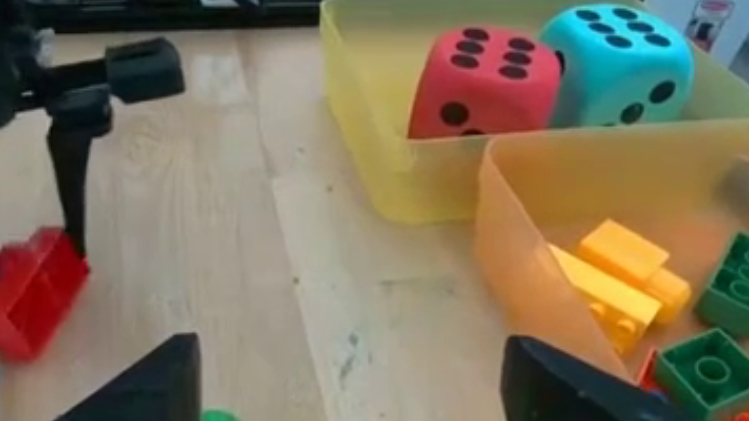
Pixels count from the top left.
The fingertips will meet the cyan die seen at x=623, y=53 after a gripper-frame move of 19.1 centimetres to the right, 2.1 centimetres up and 33.8 centimetres forward.
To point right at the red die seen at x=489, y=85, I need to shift 10.0 centimetres to the right and 0.6 centimetres up.
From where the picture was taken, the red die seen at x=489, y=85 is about 38.9 centimetres away.
